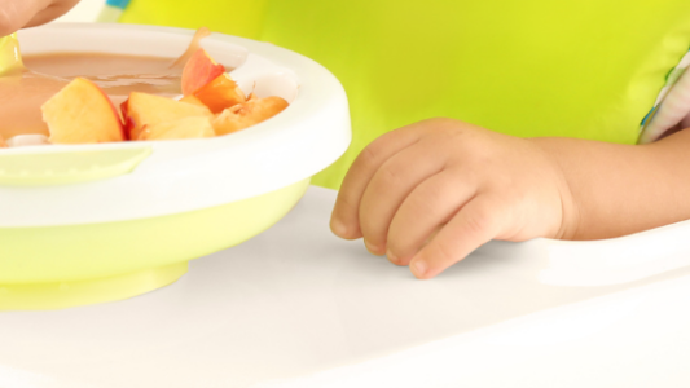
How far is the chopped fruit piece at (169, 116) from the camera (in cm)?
134.5
